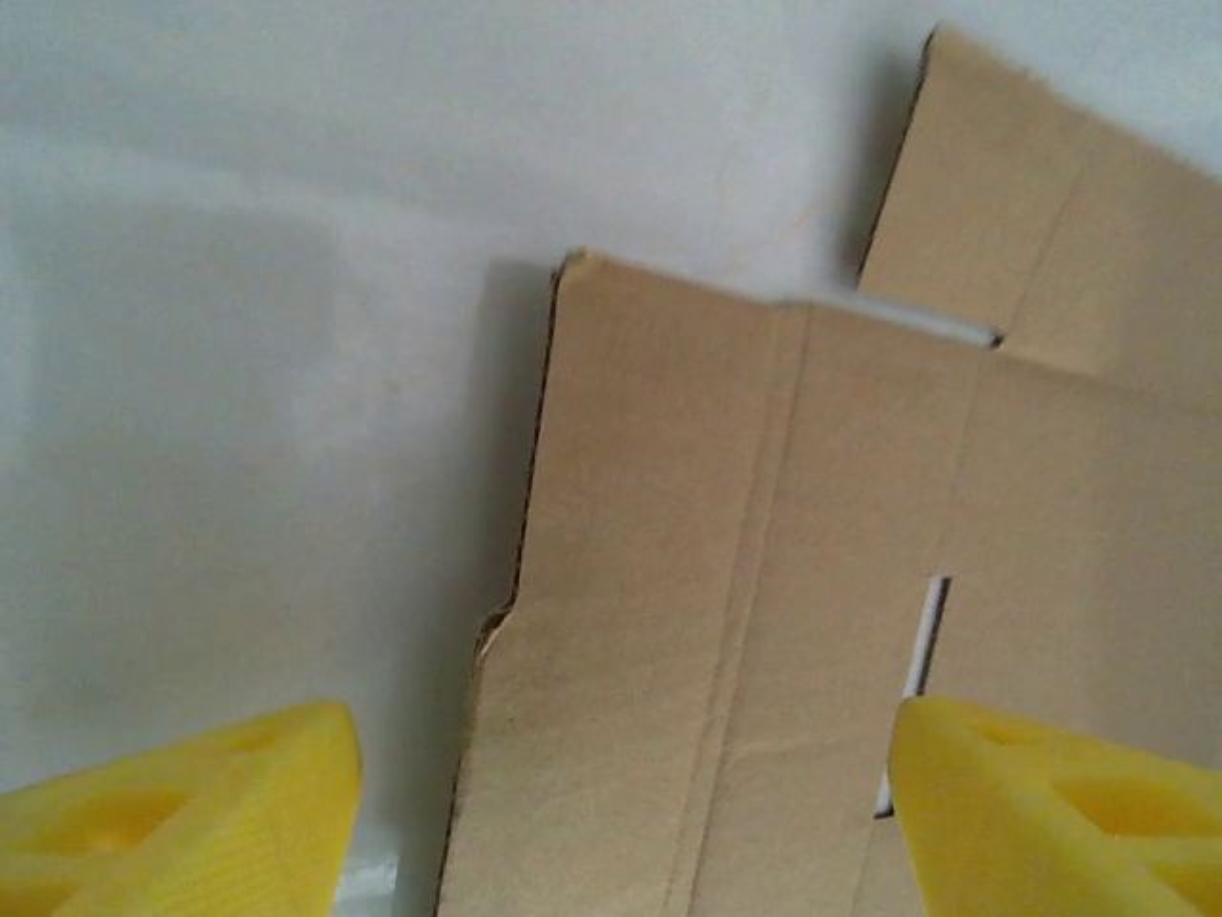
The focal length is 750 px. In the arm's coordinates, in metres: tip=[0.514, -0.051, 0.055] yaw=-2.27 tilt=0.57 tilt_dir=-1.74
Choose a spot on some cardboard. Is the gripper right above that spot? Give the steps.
Cardboard: at (760, 476)
Spot straight below the gripper: (542, 657)
Error right in the picture ≈ 0.046 m
Error up in the picture ≈ 0.023 m
Picture right, in the arm's axes = (cos(yaw), sin(yaw)) = (cos(-2.27), sin(-2.27)) = (-0.644, -0.765)
Picture up, in the arm's axes = (-sin(yaw), cos(yaw)) = (0.765, -0.644)
Move = error right * picture right + error up * picture up = 0.046 * (-0.644, -0.765) + 0.023 * (0.765, -0.644) = (-0.012, -0.050) m
Target = tip + move = (0.514, -0.051) + (-0.012, -0.050) = (0.502, -0.101) m
Length of the move = sqrt((-0.012)^2 + (-0.050)^2) = 0.051 m
Lined up (within 0.02 m)? 0.051 >= 0.02, so no
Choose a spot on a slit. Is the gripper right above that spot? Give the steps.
Slit: at (940, 587)
Spot straight below the gripper: (542, 657)
Error right in the picture ≈ 0.099 m
Error up in the picture ≈ -0.009 m (measured in the arm's xy plane; from this camera angle, the point appears above the landing spot)
Picture right, in the arm's axes = (cos(yaw), sin(yaw)) = (cos(-2.27), sin(-2.27)) = (-0.644, -0.765)
Picture up, in the arm's axes = (-sin(yaw), cos(yaw)) = (0.765, -0.644)
Move = error right * picture right + error up * picture up = 0.099 * (-0.644, -0.765) + (-0.009) * (0.765, -0.644) = (-0.071, -0.070) m
Target = tip + move = (0.514, -0.051) + (-0.071, -0.070) = (0.443, -0.121) m
Length of the move = sqrt((-0.071)^2 + (-0.070)^2) = 0.100 m
Lined up (within 0.02 m)? 0.100 >= 0.02, so no
